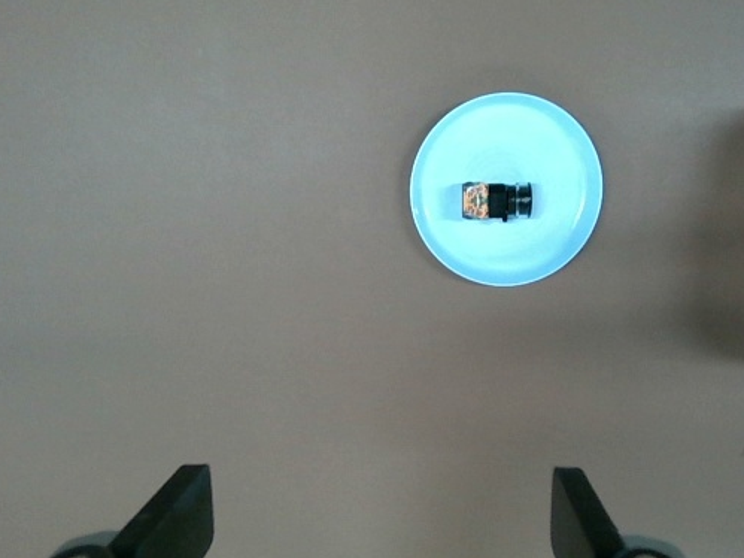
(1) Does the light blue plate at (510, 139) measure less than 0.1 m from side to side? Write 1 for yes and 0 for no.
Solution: 0
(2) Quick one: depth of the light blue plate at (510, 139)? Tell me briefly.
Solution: 0.563 m or so.
